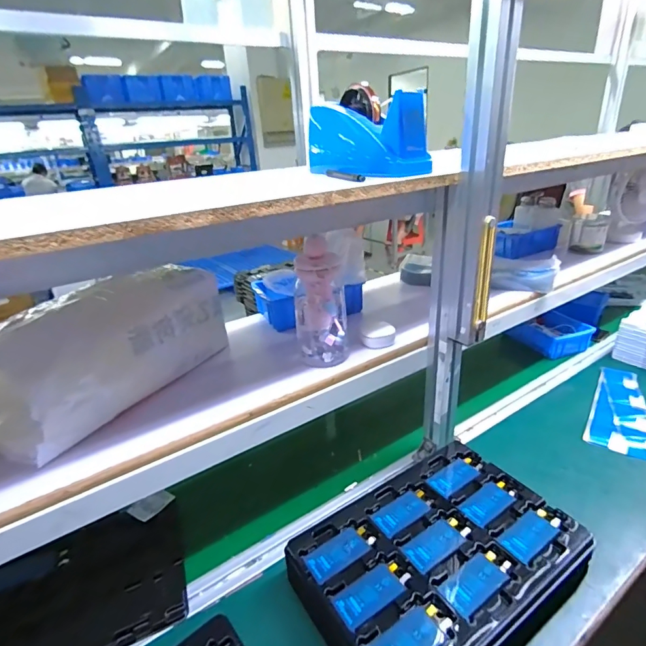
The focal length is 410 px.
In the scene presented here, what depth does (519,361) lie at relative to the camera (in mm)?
1273

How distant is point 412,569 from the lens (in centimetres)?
50.3

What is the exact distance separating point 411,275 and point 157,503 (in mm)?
661

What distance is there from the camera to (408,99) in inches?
19.82

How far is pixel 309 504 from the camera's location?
0.673m

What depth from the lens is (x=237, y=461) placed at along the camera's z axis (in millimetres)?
742

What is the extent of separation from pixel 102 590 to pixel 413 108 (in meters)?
0.765

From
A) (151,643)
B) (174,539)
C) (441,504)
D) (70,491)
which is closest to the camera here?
(70,491)

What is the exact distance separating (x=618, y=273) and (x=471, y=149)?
679 millimetres

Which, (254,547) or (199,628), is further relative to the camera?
(254,547)

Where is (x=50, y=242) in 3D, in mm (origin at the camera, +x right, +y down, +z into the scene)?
(-214, -64, 325)

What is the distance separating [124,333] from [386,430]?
0.766 m

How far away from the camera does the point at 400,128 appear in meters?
0.515

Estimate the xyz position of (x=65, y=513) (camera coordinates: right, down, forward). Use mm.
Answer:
(-267, 197, 432)

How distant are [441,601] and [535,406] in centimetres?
50.5

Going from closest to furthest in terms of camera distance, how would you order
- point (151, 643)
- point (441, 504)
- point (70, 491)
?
point (70, 491), point (151, 643), point (441, 504)

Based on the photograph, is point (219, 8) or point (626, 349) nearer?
point (219, 8)

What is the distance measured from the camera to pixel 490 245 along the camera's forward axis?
1.830 feet

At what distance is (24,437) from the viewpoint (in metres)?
0.457

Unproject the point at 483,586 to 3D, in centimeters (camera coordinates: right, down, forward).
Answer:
(18.7, 30.6, 48.1)

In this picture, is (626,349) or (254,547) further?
(626,349)

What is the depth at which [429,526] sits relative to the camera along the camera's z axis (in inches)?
21.96

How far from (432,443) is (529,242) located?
0.607 m
